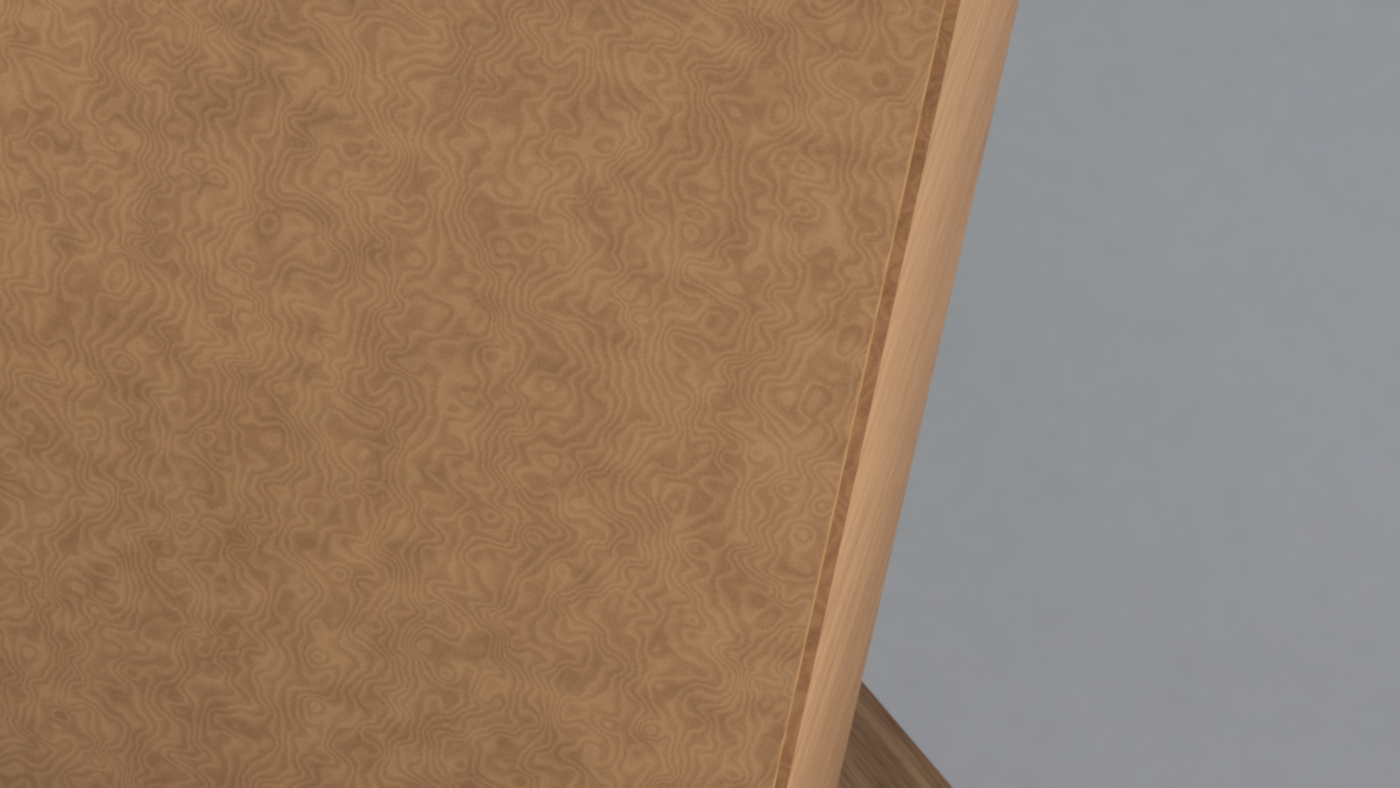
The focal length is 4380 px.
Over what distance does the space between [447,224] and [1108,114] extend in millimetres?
2428

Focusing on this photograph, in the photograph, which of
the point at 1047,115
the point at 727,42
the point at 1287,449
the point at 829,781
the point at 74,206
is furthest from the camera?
the point at 1047,115

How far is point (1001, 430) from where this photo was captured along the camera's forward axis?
10.518ft

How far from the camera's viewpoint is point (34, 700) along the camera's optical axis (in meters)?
1.284

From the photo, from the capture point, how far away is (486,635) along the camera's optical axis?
1226 millimetres

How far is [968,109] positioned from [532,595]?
0.188 metres

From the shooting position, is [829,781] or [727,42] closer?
[727,42]

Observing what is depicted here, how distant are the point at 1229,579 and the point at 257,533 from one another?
196.1cm

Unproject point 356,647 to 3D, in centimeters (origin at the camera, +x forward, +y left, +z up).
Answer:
(124.0, 9.7, -7.2)

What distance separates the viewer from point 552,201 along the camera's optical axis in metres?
1.127

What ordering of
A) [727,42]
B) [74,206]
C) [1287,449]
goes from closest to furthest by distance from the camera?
[727,42]
[74,206]
[1287,449]

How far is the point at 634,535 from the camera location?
3.904 feet

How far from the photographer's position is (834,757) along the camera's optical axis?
4.992ft

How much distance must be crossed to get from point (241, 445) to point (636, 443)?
11.4 centimetres

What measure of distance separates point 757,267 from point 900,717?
6.091ft

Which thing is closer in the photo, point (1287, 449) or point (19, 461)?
point (19, 461)

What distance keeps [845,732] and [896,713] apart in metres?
1.409

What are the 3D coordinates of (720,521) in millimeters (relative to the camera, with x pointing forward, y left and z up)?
(1180, -6, -34)

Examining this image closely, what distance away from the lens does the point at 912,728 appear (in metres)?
2.953

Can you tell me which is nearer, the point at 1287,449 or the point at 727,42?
the point at 727,42

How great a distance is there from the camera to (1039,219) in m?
3.408

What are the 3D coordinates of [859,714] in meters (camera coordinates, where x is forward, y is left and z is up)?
(1.751, -0.064, -0.128)

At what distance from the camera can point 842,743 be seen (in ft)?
5.114
